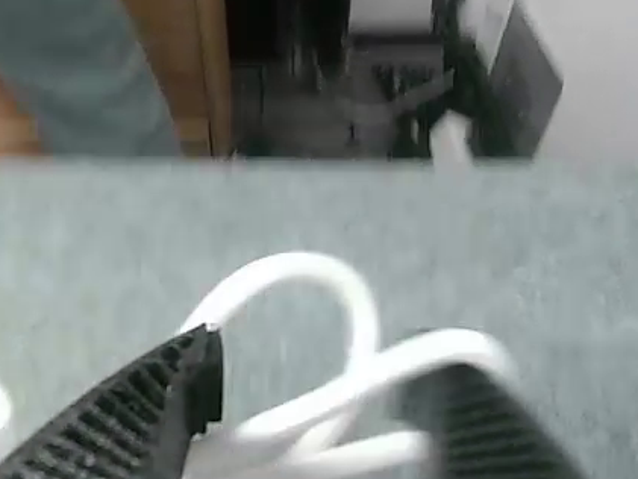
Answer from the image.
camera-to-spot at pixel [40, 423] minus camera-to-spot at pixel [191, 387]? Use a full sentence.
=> Taking the spot at pixel [191, 387] as the reference, the spot at pixel [40, 423] is farther away by 24.4 cm.
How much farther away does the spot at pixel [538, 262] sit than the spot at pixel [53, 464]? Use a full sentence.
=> The front-to-back separation from the spot at pixel [53, 464] back to the spot at pixel [538, 262] is 35.3 cm.
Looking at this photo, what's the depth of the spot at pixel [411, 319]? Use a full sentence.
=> Along the camera's viewing axis, the spot at pixel [411, 319] is 41.2 cm out.
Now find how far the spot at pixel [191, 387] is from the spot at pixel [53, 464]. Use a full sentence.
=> A string stretched from the spot at pixel [53, 464] to the spot at pixel [191, 387] would measure 3.2 cm.
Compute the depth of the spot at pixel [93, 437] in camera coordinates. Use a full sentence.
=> The camera depth at the spot at pixel [93, 437] is 9.5 cm.
